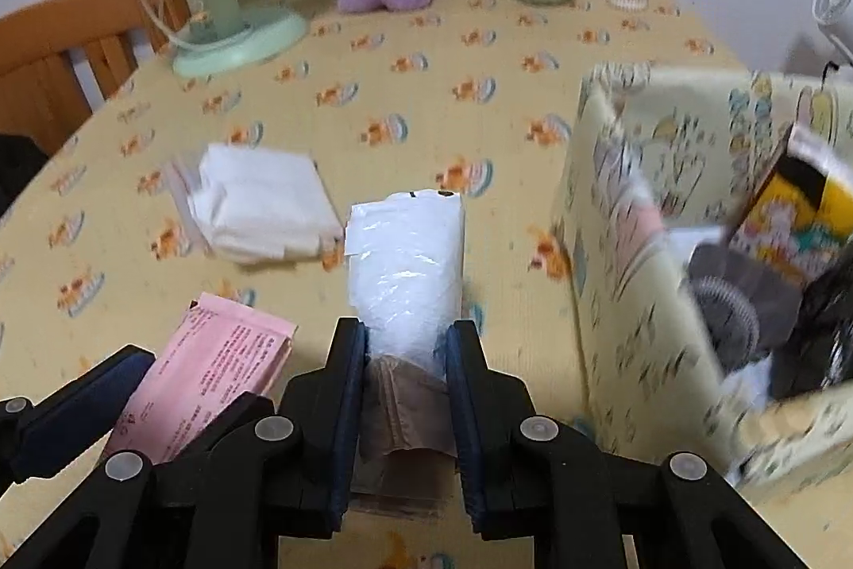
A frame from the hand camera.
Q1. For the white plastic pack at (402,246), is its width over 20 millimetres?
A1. Yes.

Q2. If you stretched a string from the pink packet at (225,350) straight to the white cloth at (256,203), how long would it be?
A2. 123 millimetres.

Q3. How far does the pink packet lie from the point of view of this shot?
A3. 131 millimetres.

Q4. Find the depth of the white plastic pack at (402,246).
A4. 135 millimetres.

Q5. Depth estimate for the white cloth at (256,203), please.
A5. 243 millimetres.

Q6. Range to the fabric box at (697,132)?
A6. 189 millimetres.

